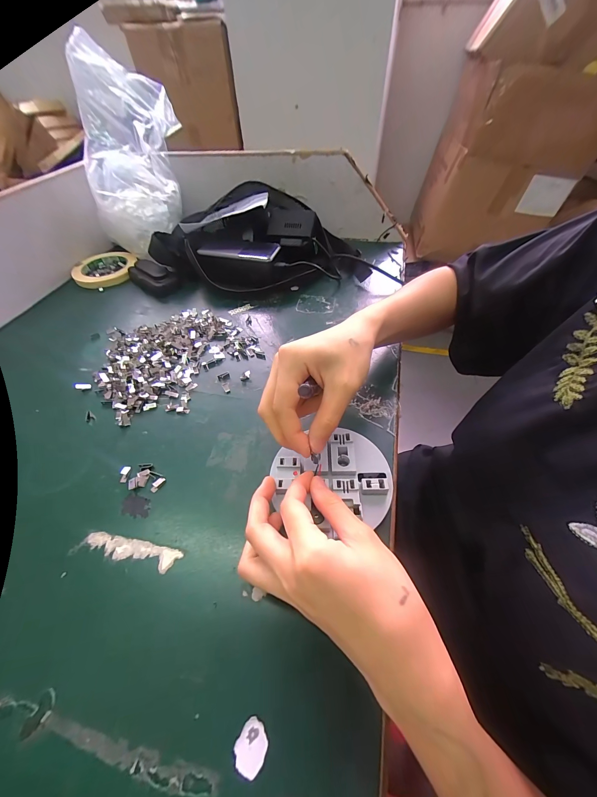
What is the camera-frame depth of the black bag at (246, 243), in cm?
48.4
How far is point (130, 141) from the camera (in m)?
0.415
